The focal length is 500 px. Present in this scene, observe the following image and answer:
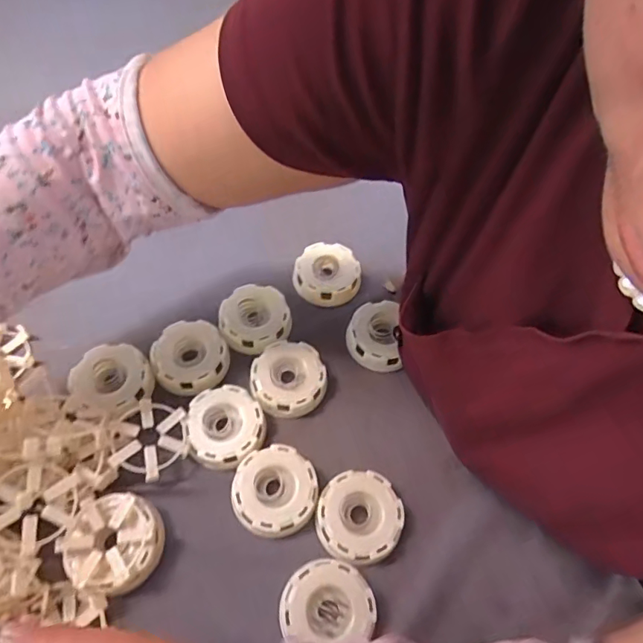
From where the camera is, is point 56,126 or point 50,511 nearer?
point 56,126

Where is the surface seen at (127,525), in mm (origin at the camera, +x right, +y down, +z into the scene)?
(-139, 146, 357)

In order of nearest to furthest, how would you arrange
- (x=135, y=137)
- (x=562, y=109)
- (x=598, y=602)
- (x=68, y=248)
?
1. (x=562, y=109)
2. (x=135, y=137)
3. (x=68, y=248)
4. (x=598, y=602)

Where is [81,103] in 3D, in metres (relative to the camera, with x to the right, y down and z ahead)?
(-0.143, -0.130, 0.295)

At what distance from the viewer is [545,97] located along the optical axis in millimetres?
216

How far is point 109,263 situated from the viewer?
375mm

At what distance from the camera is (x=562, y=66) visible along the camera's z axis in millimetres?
206

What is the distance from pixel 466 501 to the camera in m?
0.399

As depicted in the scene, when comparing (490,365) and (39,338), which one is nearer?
(490,365)

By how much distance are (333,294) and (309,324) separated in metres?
0.037

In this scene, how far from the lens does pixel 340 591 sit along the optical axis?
348 millimetres

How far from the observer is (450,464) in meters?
0.420

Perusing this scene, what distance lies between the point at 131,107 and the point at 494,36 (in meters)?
0.197

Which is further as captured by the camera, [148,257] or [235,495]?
[148,257]

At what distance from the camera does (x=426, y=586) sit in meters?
0.368

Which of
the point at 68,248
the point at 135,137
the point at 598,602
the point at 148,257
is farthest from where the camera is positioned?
the point at 148,257

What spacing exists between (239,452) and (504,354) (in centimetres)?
21.8

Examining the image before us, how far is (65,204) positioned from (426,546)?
1.147 ft

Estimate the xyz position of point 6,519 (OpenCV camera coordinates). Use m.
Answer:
(-0.213, 0.134, 0.335)

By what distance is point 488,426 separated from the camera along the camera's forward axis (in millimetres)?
328

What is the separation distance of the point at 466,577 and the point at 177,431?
0.250 metres

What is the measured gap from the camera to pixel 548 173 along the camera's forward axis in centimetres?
23.4

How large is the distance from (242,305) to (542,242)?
0.916 feet
